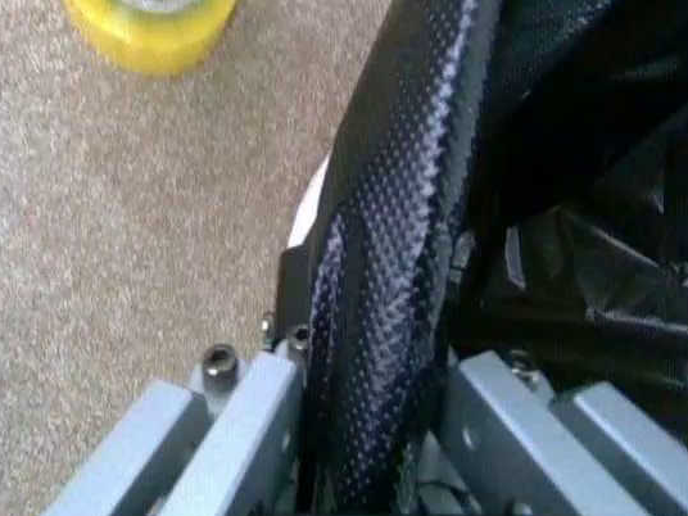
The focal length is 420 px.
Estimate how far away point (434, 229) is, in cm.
7.8
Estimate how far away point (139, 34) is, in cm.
24.8
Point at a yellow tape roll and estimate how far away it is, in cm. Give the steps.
Pixel: (148, 36)
Opposite edges: (66, 1), (236, 1)
Apparent size = 236 − 66 = 170 px
Real size ≈ 10.1 cm
Distance = focal length × real size ÷ apparent size = 420 × 10.1 ÷ 170 = 25.0 cm
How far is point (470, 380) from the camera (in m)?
0.081
